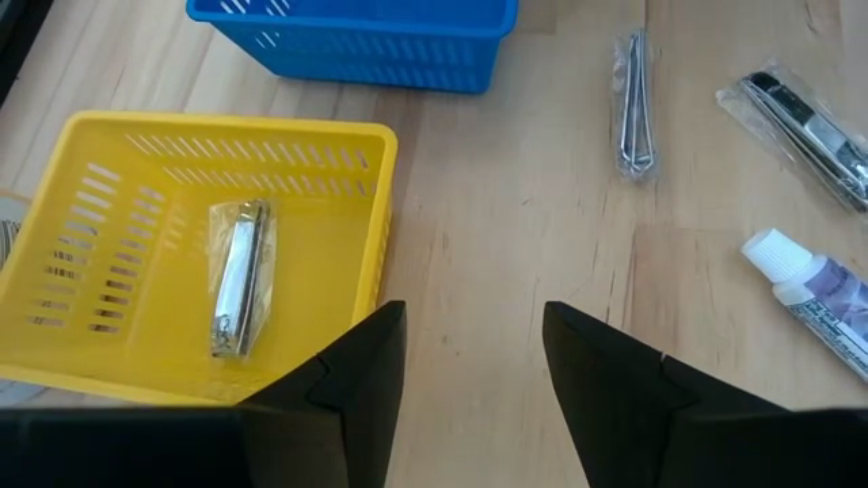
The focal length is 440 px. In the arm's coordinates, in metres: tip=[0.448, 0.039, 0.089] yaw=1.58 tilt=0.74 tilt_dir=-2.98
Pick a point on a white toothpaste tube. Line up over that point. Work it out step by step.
White toothpaste tube: pixel (818, 289)
Going straight down, the gripper lands at: (491, 367)
Gap right in the image ≈ 0.128 m
Gap up in the image ≈ 0.024 m
Image right, in the arm's axes = (cos(yaw), sin(yaw)) = (cos(1.58), sin(1.58)) = (-0.009, 1.000)
Image up, in the arm's axes = (-sin(yaw), cos(yaw)) = (-1.000, -0.009)
Move = gap right × image right + gap up × image up = 0.128 × (-0.009, 1.000) + 0.024 × (-1.000, -0.009) = (-0.025, 0.128) m
New position = tip + move = (0.448, 0.039) + (-0.025, 0.128) = (0.423, 0.167) m
Distance to move = √((-0.025)² + 0.128²) = 0.130 m
Lined up to begin with (within 0.02 m)? 0.130 ≥ 0.02, so no
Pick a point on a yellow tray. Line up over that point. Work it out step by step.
Yellow tray: pixel (106, 304)
Going straight down, the gripper lands at: (491, 367)
Gap right in the image ≈ -0.182 m
Gap up in the image ≈ 0.031 m
Image right, in the arm's axes = (cos(yaw), sin(yaw)) = (cos(1.58), sin(1.58)) = (-0.009, 1.000)
Image up, in the arm's axes = (-sin(yaw), cos(yaw)) = (-1.000, -0.009)
Move = gap right × image right + gap up × image up = -0.182 × (-0.009, 1.000) + 0.031 × (-1.000, -0.009) = (-0.029, -0.182) m
New position = tip + move = (0.448, 0.039) + (-0.029, -0.182) = (0.419, -0.143) m
Distance to move = √((-0.029)² + (-0.182)²) = 0.184 m
Lined up to begin with (within 0.02 m)? 0.184 ≥ 0.02, so no
